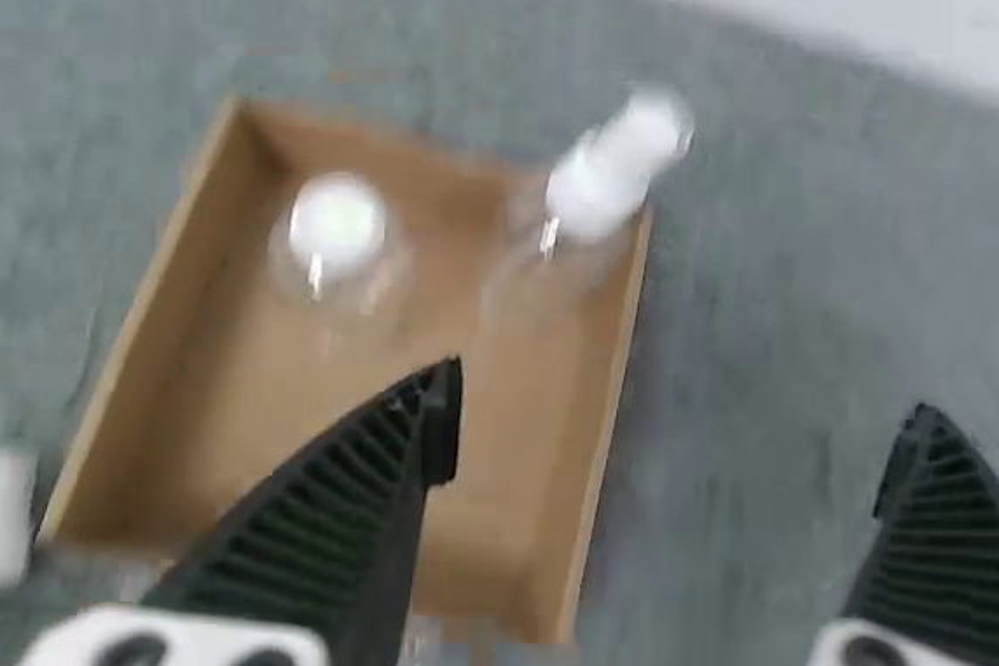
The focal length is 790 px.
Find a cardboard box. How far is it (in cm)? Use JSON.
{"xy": [222, 374], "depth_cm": 29.5}
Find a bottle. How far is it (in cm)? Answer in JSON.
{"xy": [647, 137], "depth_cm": 20.4}
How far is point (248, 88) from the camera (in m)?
0.34
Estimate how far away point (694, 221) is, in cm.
36.4
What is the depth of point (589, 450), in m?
0.27
